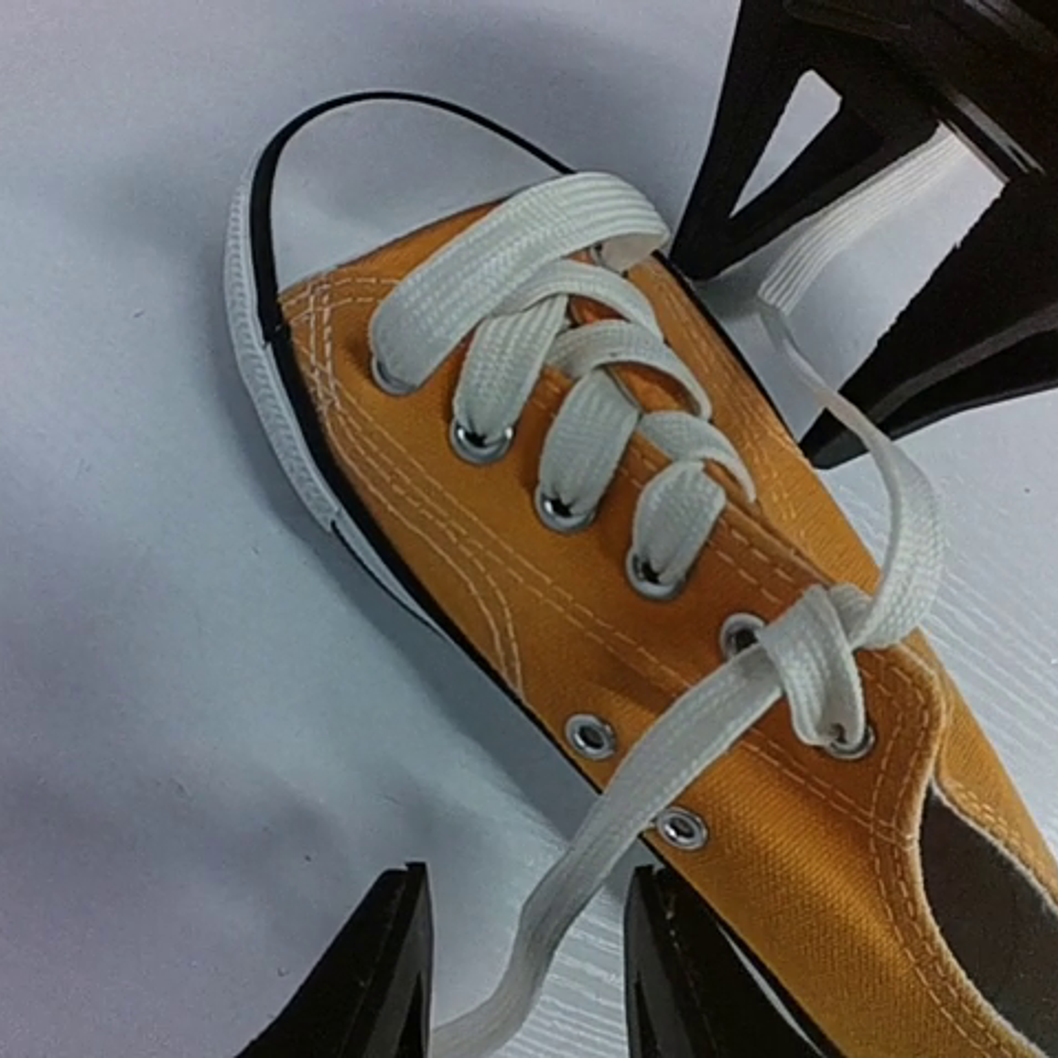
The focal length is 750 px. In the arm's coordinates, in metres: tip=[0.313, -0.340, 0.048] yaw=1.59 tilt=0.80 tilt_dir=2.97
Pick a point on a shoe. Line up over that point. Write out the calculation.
Shoe: at (497, 395)
Going straight down, the gripper lands at: (497, 856)
Offset right in the picture ≈ -0.009 m
Offset up in the picture ≈ 0.069 m
Picture right, in the arm's axes = (cos(yaw), sin(yaw)) = (cos(1.59), sin(1.59)) = (-0.019, 1.000)
Picture up, in the arm's axes = (-sin(yaw), cos(yaw)) = (-1.000, -0.019)
Move = offset right * picture right + offset up * picture up = -0.009 * (-0.019, 1.000) + 0.069 * (-1.000, -0.019) = (-0.069, -0.010) m
New position = tip + move = (0.313, -0.340) + (-0.069, -0.010) = (0.244, -0.350) m
Length of the move = sqrt((-0.069)^2 + (-0.010)^2) = 0.070 m
Lined up already (within 0.02 m)? 0.070 >= 0.02, so no
